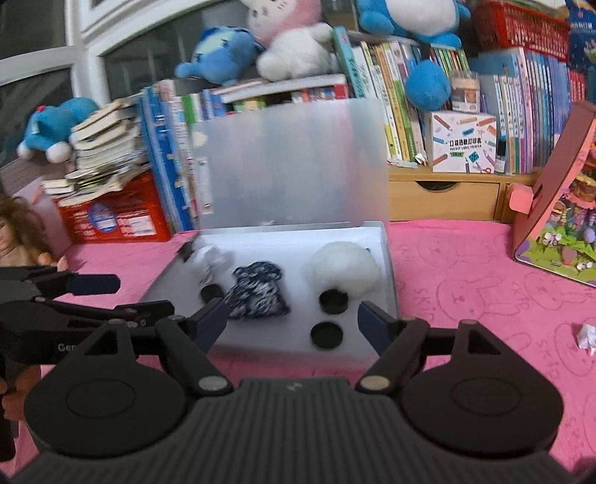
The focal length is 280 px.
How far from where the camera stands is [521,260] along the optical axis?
303 millimetres

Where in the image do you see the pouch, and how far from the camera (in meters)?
[257,290], 0.299 meters

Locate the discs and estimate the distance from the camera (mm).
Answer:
[327,334], 269 mm

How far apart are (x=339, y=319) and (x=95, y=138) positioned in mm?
558

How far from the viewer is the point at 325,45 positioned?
1.304 feet

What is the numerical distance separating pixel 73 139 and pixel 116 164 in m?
0.193

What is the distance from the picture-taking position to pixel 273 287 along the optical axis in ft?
0.994

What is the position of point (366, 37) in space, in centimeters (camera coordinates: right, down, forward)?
(11.9, -33.6, 36.6)

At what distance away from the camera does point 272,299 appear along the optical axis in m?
0.289

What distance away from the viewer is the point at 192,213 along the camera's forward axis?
50.5cm

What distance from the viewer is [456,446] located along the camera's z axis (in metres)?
0.033

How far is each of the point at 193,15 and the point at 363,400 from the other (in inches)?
32.58

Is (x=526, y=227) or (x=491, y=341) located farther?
(x=526, y=227)

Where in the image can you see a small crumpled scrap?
(588, 335)

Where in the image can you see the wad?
(344, 268)

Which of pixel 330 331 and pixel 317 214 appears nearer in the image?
pixel 330 331

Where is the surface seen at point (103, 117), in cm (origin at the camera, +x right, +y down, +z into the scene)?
(-36.2, -22.7, 39.5)

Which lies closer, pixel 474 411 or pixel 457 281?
pixel 474 411

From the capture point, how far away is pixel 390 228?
439mm

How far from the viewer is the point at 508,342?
21.4 cm

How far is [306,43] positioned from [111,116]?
1.214 ft
